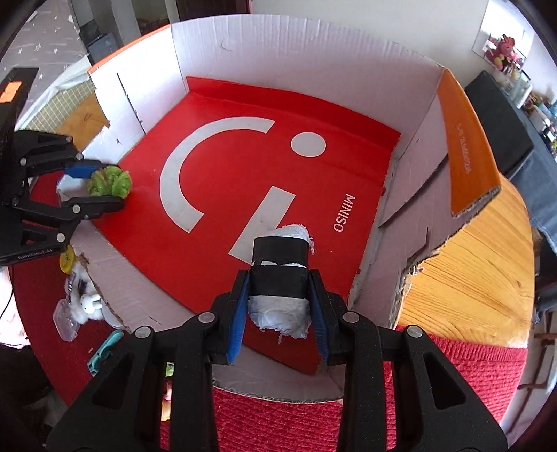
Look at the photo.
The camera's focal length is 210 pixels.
(1) Let me know the depth of the black-and-white roll located at (280, 278). In millimeters, please. Answer in JSON.
Solution: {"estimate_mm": 107}
(2) Is the surface at (215, 235) less than 200 millimetres out from the lens? Answer in JSON.
Solution: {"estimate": true}
(3) The surface at (251, 301) closer than the surface at (384, 92)? Answer in JSON.
Solution: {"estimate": true}
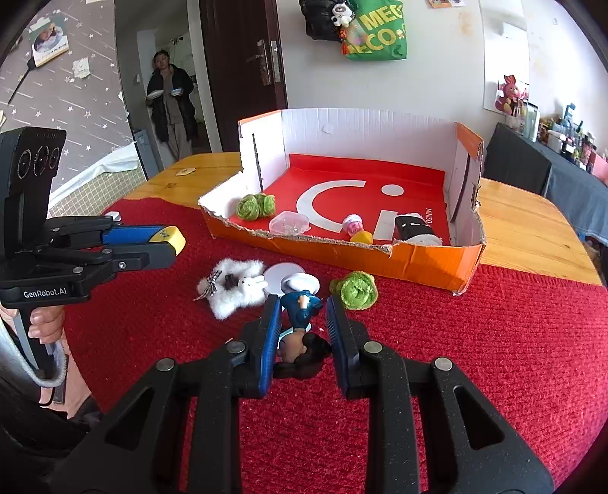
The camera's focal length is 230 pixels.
(4) Let me know the depth of the small figurine located at (302, 327). In millimeters, please. Answer in JSON.
Solution: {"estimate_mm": 103}
(5) Is the surface at (473, 342) less than 300 millimetres out from the lens? Answer in JSON.
Solution: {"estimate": true}
(6) The surface at (127, 252) closer than the surface at (195, 106)? Answer in JSON.
Solution: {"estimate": true}
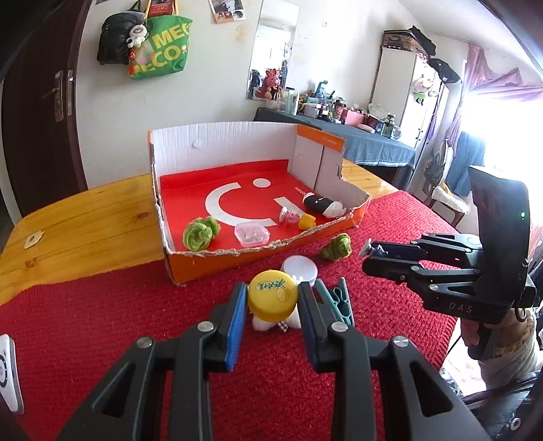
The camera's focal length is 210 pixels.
(7) Let me know the depth of the red cloth located at (119, 322). In millimeters, please. Answer in JSON.
Solution: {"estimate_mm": 141}
(8) Is the cardboard box located at (217, 265) less than 330 millimetres out from the lens? Answer in JSON.
Solution: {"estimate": true}
(9) The surface at (428, 206) closer than the surface at (251, 147)? Answer in JSON.
Solution: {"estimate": false}
